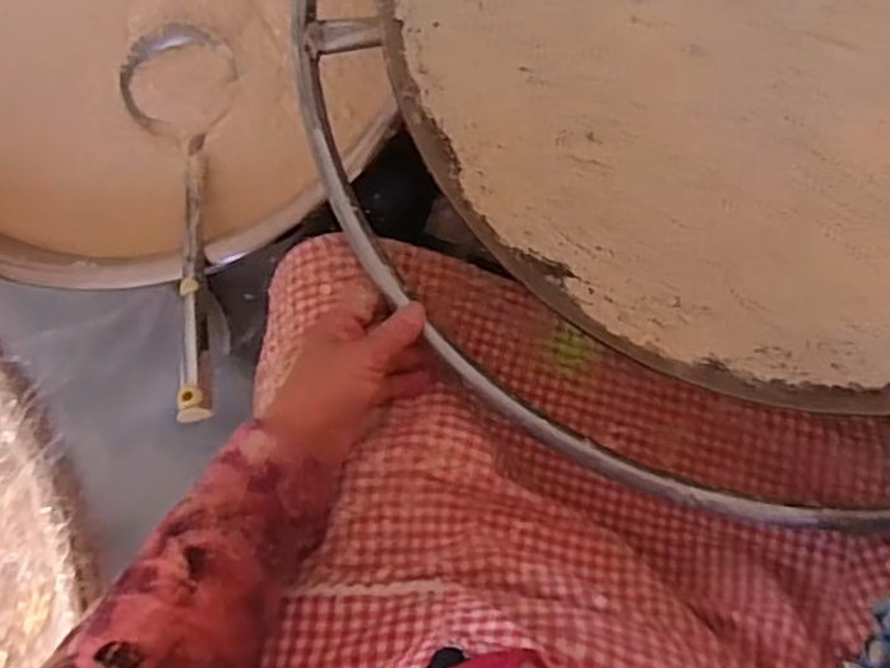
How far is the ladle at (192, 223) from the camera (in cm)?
68.9
